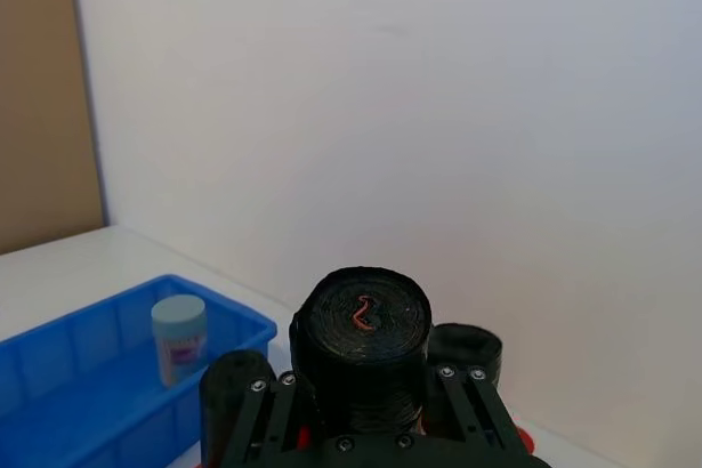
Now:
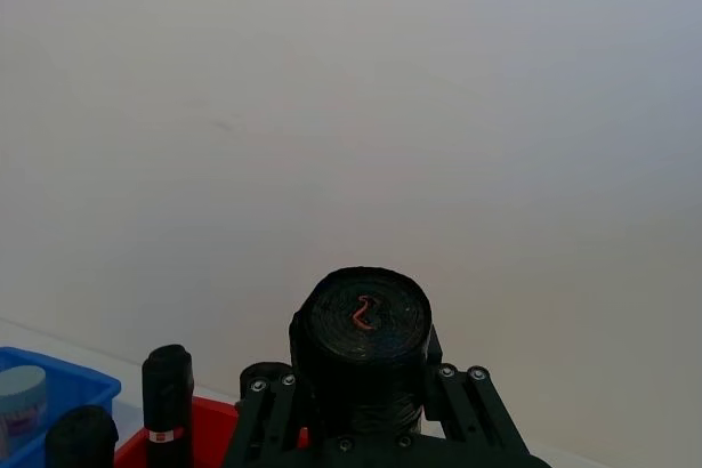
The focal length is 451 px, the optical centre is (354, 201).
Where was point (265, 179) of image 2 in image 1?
[450, 96]
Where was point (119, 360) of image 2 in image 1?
[274, 302]
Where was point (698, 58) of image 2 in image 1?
out of view
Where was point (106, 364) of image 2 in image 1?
[262, 304]
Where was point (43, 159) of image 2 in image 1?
[206, 87]
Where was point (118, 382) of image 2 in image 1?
[273, 325]
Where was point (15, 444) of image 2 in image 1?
[179, 373]
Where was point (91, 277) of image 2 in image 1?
[249, 213]
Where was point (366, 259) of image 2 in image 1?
[590, 202]
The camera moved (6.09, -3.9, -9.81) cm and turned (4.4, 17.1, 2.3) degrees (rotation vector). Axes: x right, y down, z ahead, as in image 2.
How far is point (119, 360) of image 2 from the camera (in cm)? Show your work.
Match in image 1: (274, 302)
Lens distortion: small
Corrected for the turn = (274, 302) rotated by (-4.4, -17.1, -2.3) degrees = (125, 359)
Disparity in x = 125 − 119 = 6 px, too small to triangulate
Depth ≈ 64.8 cm
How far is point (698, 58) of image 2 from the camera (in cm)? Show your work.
Match in image 1: out of view, so can't triangulate
Depth ≈ 35.4 cm
